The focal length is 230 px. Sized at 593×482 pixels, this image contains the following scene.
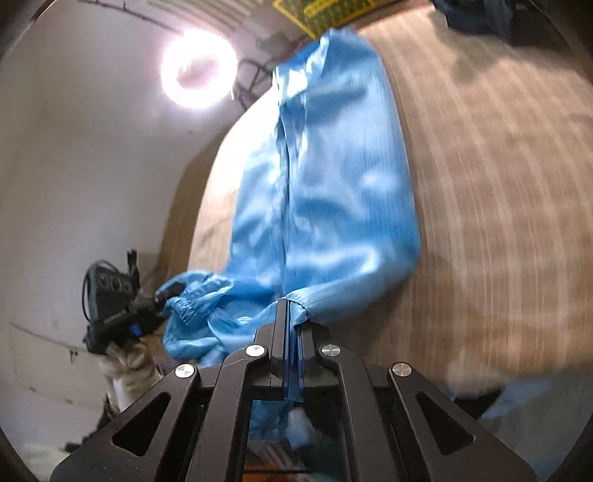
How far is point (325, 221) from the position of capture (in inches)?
8.14

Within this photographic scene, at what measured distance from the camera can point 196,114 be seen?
172.3cm

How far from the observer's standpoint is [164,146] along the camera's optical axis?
6.726 feet

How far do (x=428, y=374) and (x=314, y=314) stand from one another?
100mm

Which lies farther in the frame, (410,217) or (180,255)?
(180,255)

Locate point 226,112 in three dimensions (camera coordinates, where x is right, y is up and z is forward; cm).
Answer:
(-58.2, 121.2, 173.3)

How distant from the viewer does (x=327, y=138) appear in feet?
0.780

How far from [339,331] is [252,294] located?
0.099 m

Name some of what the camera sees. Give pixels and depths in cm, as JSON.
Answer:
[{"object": "blue garment", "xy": [333, 178], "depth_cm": 21.4}, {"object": "bright lamp", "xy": [198, 68], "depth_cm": 52.1}]

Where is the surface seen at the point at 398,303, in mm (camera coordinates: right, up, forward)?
(82, -42, 157)

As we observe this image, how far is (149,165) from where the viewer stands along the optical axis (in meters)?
2.038

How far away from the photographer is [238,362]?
0.073 meters

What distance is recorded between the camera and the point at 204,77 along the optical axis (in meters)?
0.547

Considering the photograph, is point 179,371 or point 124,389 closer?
point 179,371

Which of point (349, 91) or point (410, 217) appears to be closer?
point (410, 217)

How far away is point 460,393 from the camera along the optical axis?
3.85 inches

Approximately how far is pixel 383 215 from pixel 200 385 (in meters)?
0.160

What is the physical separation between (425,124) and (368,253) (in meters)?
0.145
